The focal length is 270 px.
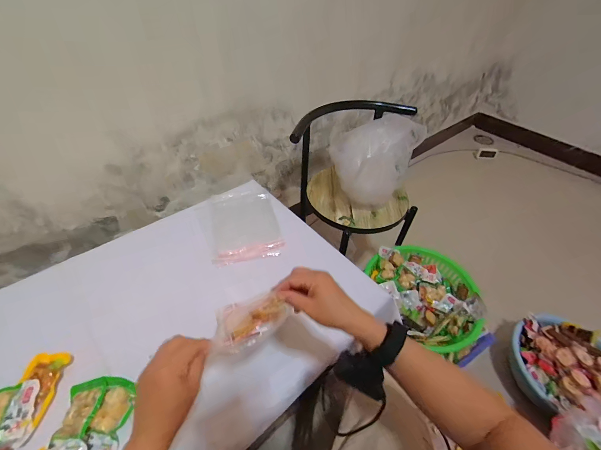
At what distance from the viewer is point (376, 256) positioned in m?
0.919

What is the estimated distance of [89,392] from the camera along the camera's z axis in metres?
0.446

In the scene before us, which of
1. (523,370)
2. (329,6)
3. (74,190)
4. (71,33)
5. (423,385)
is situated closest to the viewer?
(423,385)

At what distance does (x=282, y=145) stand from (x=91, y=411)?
3.154 ft

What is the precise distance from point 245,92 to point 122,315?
2.404 feet

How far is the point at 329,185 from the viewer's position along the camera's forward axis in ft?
3.362

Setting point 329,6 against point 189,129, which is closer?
point 189,129

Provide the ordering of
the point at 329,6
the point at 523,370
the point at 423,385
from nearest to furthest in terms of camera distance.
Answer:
the point at 423,385 < the point at 523,370 < the point at 329,6

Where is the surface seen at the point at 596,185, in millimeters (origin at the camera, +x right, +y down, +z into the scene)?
(2013, -265, 1854)

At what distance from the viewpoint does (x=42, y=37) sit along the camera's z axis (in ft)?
1.864

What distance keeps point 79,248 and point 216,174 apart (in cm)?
48.4

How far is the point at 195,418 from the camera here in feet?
1.474

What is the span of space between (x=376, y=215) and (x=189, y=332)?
65.3 centimetres

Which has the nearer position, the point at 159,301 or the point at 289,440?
the point at 159,301

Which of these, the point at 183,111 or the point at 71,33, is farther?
the point at 183,111

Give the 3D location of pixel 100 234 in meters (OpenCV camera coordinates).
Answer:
(-0.629, 0.029, 0.859)

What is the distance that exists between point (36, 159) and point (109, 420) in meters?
0.624

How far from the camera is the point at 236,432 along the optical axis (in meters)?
0.453

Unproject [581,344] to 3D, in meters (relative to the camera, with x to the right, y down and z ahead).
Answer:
(0.957, 0.407, 0.929)

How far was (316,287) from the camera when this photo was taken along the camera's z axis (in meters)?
0.364

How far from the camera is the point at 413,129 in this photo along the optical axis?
835mm

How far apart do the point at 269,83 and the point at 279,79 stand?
4.6 cm

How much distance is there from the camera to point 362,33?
41.14 inches
